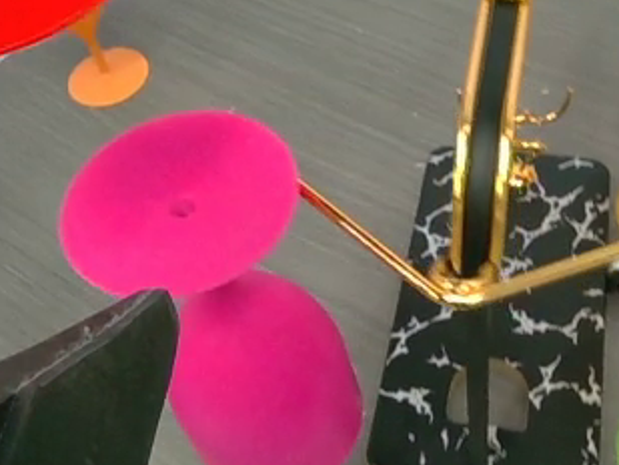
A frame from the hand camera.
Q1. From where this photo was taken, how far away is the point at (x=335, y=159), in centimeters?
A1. 64.8 centimeters.

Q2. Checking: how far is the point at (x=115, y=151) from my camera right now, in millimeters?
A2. 272 millimeters.

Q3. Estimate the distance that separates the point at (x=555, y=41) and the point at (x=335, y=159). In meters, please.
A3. 0.232 meters.

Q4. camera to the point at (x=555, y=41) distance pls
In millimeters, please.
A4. 686 millimeters.

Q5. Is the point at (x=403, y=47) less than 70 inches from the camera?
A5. Yes.

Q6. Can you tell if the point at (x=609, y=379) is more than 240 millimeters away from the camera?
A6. Yes.

